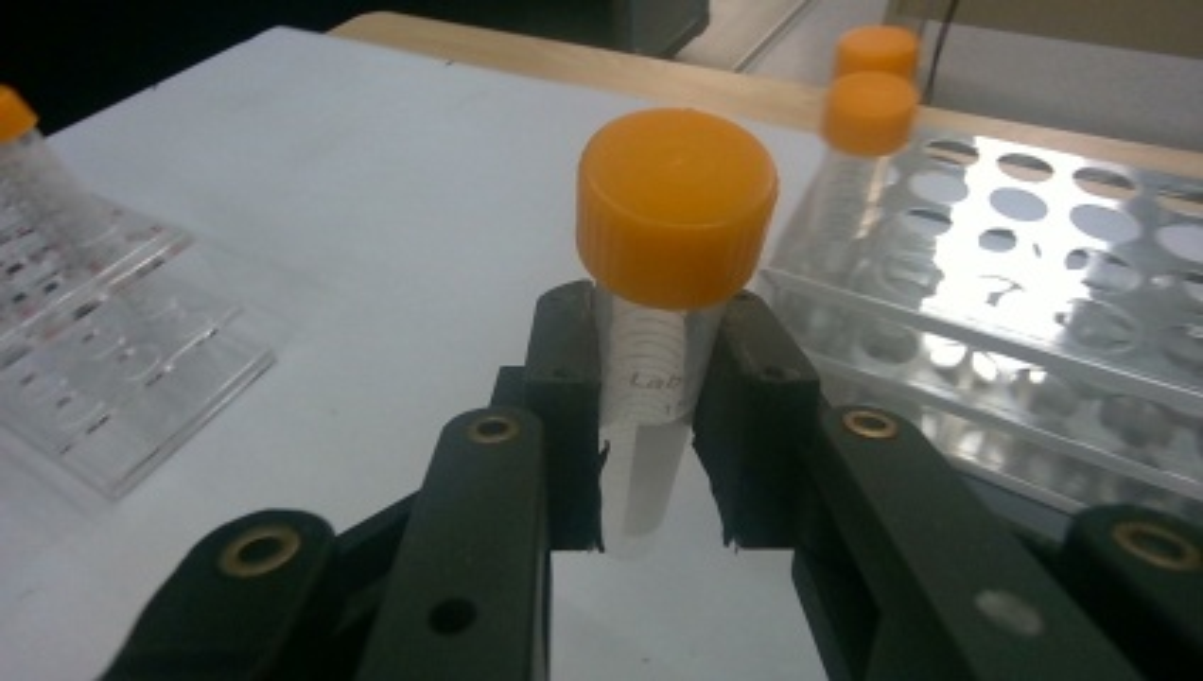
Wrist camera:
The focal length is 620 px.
An arrow drawn on the photo from the orange-capped tube at (x=679, y=171) to the orange cap at (x=869, y=106) points which way horizontally, left or right?
right
Seen from the camera, does reaching the orange-capped tube at (x=679, y=171) from its left put the hand between the orange cap at (x=869, y=106) and the orange-capped tube at (x=679, y=171)?
no
If you set aside whichever of the orange-capped tube at (x=679, y=171) and the orange cap at (x=869, y=106) is farther from the camera, is the orange cap at (x=869, y=106) what remains?
no
